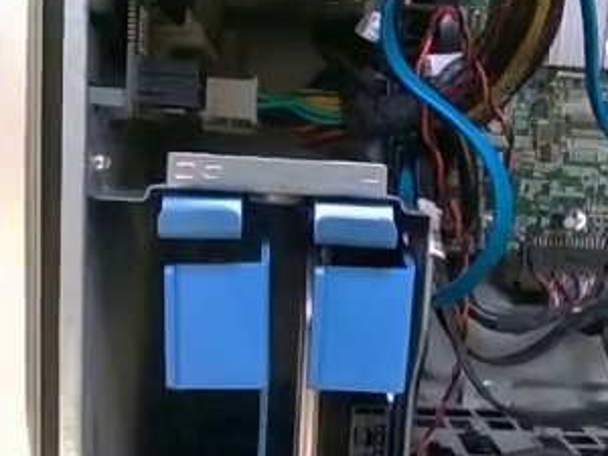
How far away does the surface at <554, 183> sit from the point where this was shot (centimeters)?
30.0 cm

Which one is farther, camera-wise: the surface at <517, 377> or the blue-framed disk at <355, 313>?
the surface at <517, 377>

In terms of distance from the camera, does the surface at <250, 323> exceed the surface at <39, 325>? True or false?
false

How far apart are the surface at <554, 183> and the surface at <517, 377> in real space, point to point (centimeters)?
7.9 cm

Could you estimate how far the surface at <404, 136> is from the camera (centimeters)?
23.9 cm

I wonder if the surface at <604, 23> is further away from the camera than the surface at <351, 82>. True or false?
true

